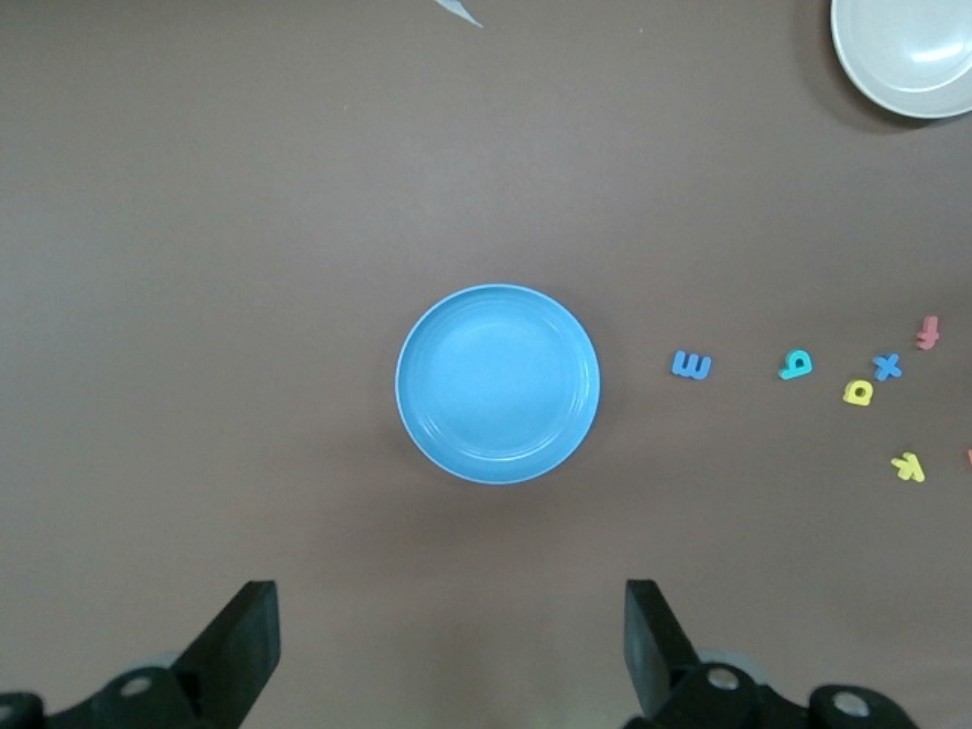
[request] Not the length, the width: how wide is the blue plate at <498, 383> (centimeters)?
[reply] ~19.7 centimeters
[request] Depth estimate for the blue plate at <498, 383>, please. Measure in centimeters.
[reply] ~58.6 centimeters
